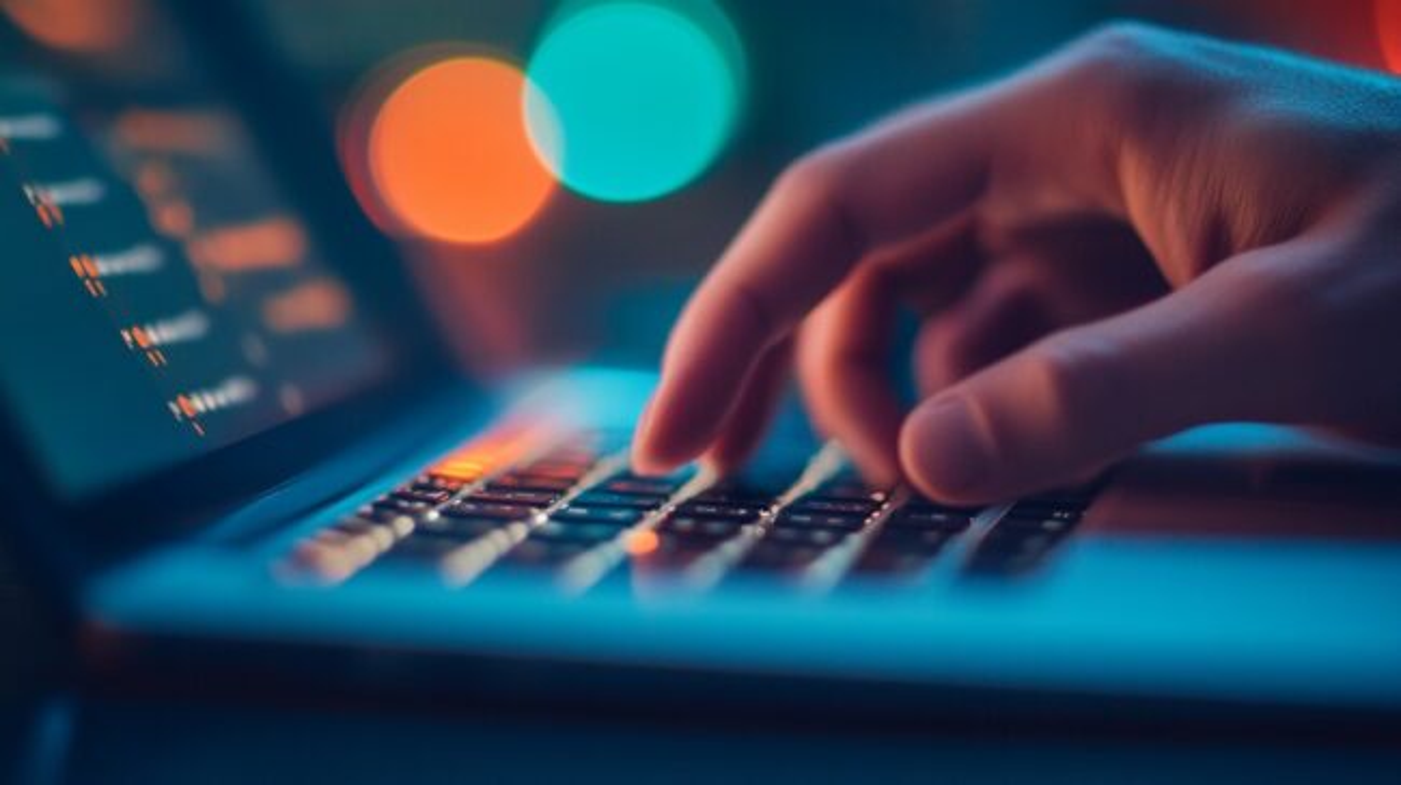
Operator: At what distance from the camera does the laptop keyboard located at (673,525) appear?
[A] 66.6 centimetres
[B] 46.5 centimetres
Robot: [B] 46.5 centimetres
